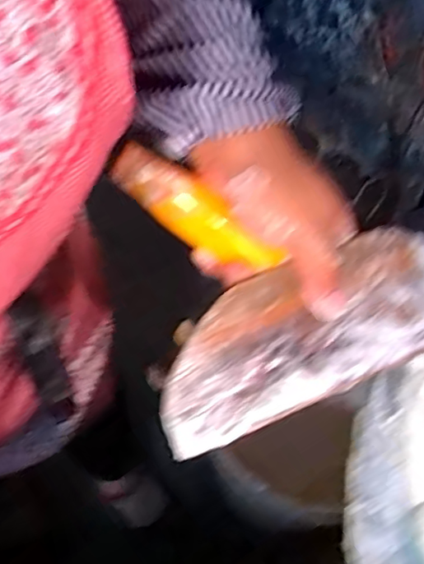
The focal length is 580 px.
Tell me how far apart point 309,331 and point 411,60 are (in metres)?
0.997

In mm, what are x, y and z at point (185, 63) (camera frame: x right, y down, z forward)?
(-13, -110, 291)

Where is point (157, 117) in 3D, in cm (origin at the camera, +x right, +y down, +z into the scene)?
(-2.8, -8.3, 29.4)

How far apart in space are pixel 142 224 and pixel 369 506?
47.2 cm

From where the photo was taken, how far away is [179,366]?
309 mm

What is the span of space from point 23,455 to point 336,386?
1.261 ft

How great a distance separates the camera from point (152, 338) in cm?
75.4

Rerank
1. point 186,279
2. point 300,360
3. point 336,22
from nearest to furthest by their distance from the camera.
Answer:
point 300,360 < point 186,279 < point 336,22

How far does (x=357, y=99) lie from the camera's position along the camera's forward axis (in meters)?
1.281

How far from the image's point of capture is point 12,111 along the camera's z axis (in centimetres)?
17.6

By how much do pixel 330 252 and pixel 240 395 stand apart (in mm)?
89

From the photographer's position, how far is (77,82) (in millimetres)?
185

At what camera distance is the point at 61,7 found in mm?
165

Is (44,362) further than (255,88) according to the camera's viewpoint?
Yes

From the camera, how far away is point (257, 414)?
1.018 ft

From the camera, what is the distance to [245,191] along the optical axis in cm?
29.0

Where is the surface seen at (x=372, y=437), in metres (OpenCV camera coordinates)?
(0.090, 0.087, 0.325)

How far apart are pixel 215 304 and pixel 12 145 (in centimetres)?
15.4

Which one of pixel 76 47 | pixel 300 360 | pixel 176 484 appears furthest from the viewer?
pixel 176 484

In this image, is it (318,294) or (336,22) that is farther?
(336,22)

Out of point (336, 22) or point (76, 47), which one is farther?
point (336, 22)

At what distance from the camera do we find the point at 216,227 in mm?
309

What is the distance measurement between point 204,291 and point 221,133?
388mm
